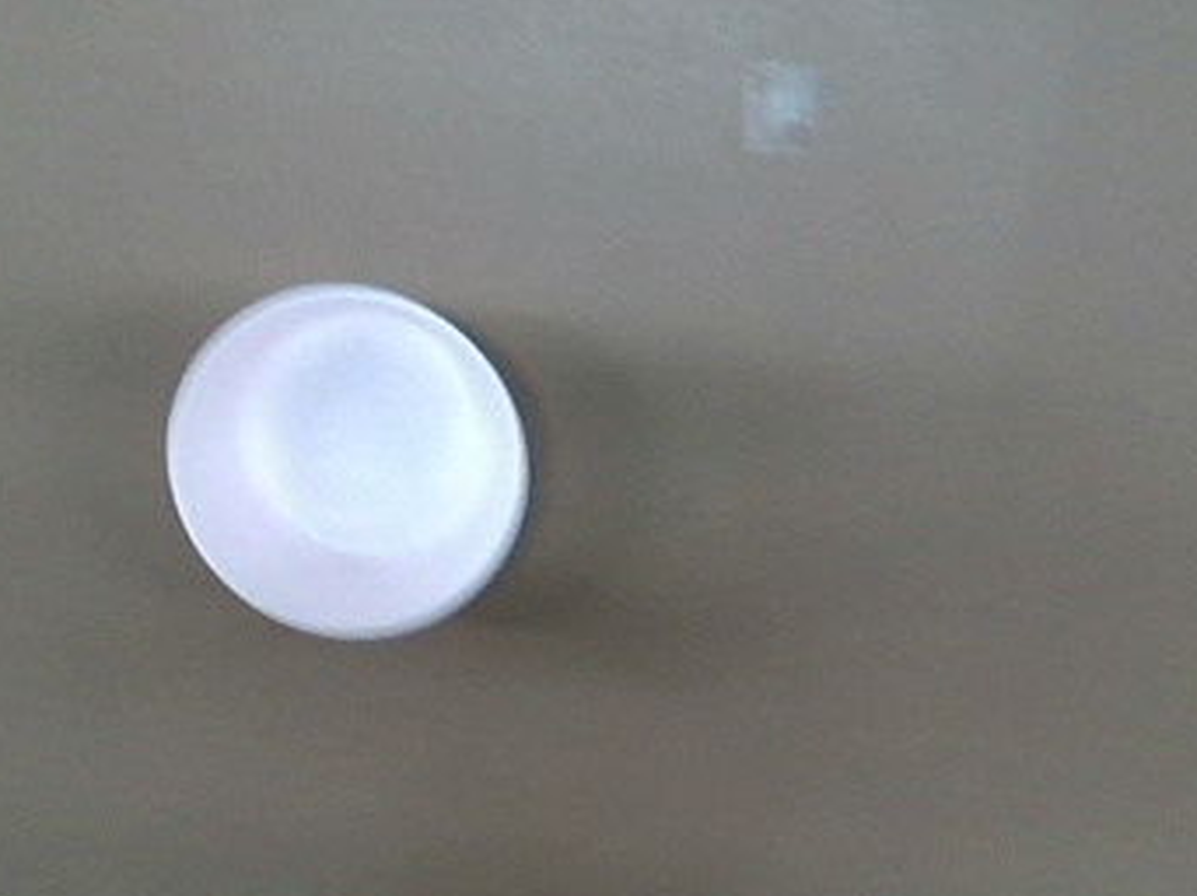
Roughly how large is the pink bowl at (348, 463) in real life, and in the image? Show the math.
Actual size ~ 12.9 cm
Edges: (215, 330), (477, 593)
Size in the image = sqrt((477 - 215)**2 + (593 - 330)**2) = 371 px
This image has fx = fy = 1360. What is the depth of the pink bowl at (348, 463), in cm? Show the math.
Depth = focal length * actual size / size in the image = 1360 * 12.9 / 371 = 47.3 cm
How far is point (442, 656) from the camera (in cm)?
52.2
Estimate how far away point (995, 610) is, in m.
0.51
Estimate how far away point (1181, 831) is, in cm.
52.9
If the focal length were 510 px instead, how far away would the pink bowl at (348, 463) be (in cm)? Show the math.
Depth = focal length * actual size / size in the image = 510 * 12.9 / 371 = 17.7 cm
